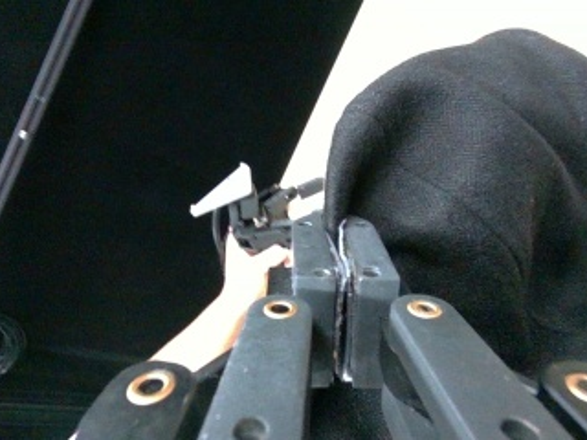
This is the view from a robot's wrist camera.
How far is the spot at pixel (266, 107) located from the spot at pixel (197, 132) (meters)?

approx 0.258 m

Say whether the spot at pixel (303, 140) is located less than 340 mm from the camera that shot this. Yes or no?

no

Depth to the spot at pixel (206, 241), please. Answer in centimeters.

About 140.1 cm from the camera.

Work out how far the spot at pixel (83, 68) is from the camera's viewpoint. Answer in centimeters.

The camera is 107.0 cm from the spot at pixel (83, 68).

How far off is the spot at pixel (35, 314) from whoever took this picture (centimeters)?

Roughly 122.7 cm from the viewpoint.

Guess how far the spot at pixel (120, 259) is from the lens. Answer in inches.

50.6 in.

